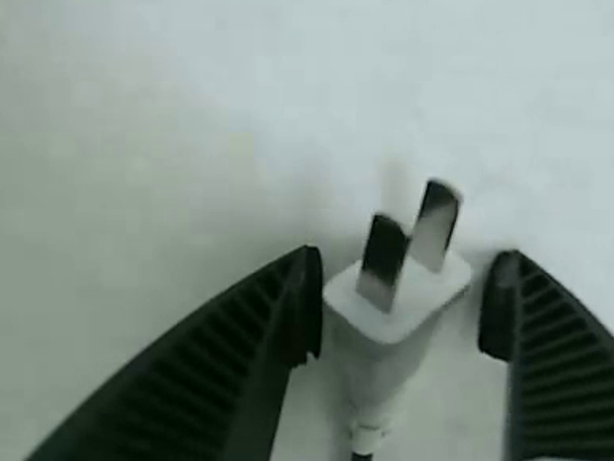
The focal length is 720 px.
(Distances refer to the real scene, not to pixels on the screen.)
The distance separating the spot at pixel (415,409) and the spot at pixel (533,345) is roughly 5cm.
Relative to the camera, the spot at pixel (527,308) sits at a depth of 11cm.
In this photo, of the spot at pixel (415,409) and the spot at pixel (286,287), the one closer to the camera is the spot at pixel (286,287).
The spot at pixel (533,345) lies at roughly 10cm from the camera.
